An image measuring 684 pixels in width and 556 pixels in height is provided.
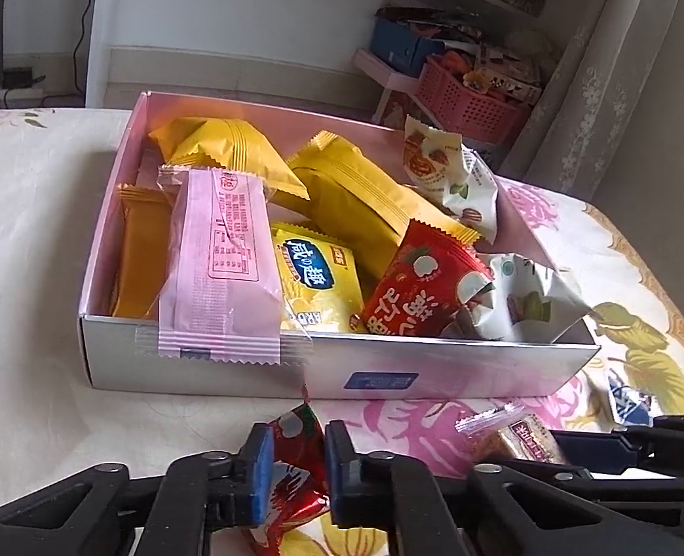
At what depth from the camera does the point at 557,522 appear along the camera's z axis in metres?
0.076

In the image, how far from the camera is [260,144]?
0.245m

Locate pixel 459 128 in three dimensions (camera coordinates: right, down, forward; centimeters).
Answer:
(25.2, -31.9, 98.7)

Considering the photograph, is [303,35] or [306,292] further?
[303,35]

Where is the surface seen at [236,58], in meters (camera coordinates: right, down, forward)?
(-0.253, -0.554, 1.120)

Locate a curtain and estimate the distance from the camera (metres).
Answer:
(632, 27), 0.726 metres

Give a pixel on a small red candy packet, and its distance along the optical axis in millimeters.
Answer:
[297, 438], 136 millimeters

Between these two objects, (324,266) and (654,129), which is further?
(654,129)

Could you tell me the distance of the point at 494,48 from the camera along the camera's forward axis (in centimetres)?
97.4

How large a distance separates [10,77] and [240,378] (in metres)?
1.071

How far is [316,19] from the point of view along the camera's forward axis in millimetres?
1116

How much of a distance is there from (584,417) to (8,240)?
352mm

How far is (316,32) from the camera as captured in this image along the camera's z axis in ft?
3.742

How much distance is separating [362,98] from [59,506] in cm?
135.7

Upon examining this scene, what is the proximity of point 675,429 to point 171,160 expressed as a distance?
267mm

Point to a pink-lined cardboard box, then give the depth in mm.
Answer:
(435, 370), 216 mm

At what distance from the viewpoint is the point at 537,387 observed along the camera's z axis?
256 mm

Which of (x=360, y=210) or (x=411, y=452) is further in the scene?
(x=360, y=210)

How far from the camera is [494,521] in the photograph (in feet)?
0.251

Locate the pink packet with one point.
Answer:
[215, 268]

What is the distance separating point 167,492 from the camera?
7.9 cm
